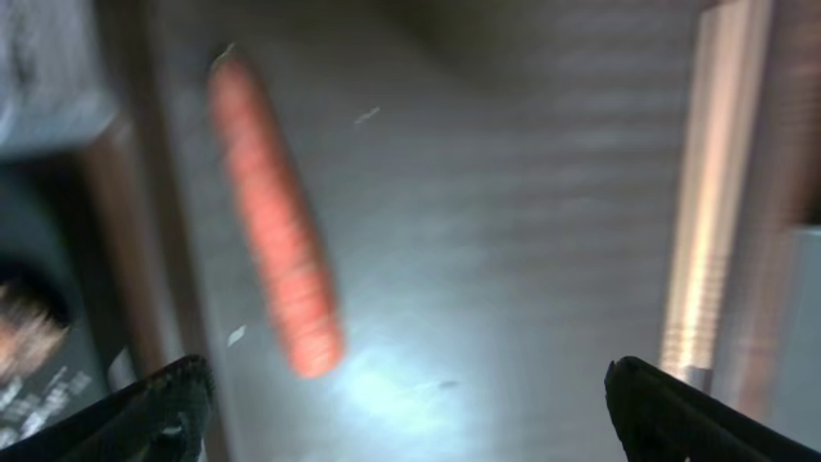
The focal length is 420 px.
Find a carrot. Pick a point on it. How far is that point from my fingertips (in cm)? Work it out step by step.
Where the fingertips would meet: at (409, 379), depth ~ 9.5 cm
Carrot: at (291, 268), depth ~ 17.0 cm
Ahead = object depth - fingertip depth = 17.0 - 9.5 = 7.5 cm
Right of the fingertips ~ -4.9 cm
Down from the fingertips ~ -1.9 cm
Total distance = sqrt(ahead**2 + right**2 + down**2) = sqrt(7.5**2 + (-4.9)**2 + (-1.9)**2) = 9.2 cm
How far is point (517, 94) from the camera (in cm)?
19.3
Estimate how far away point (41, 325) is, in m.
0.16
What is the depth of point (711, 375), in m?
0.26
